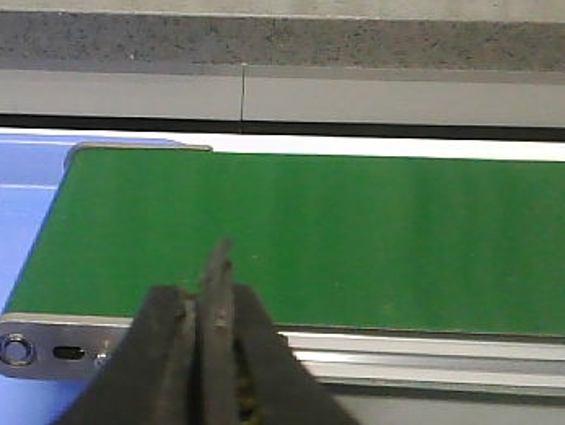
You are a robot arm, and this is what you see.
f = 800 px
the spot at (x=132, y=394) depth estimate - 9 cm.
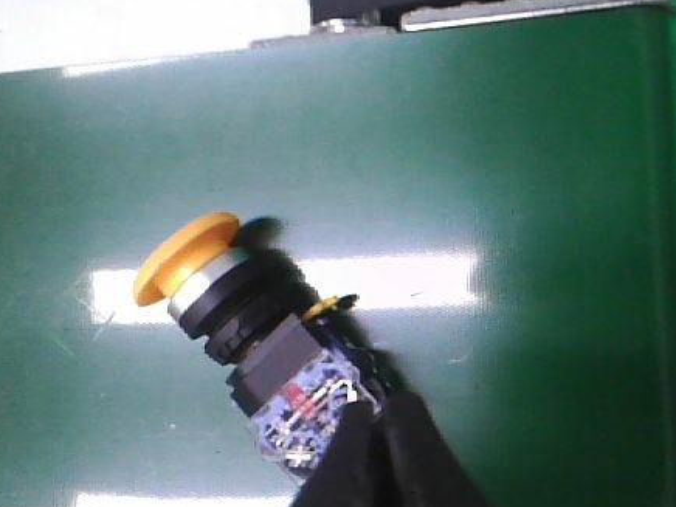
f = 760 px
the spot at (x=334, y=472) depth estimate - 9 cm.
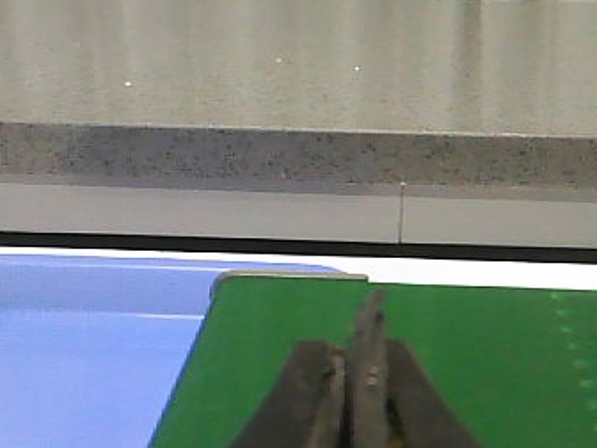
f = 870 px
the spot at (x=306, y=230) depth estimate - 64 cm.
